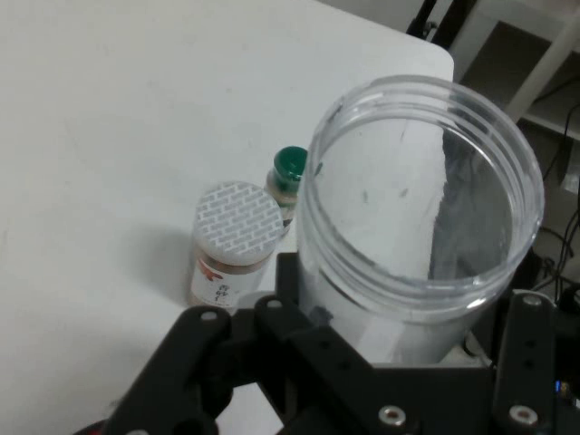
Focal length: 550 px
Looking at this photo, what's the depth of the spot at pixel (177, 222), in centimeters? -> 51.6
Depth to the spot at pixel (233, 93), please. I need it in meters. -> 0.624
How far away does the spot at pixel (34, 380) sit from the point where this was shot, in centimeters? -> 41.3
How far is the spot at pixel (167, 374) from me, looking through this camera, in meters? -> 0.115
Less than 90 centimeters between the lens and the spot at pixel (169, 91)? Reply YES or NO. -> YES
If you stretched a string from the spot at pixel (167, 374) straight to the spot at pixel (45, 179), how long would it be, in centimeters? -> 44.6
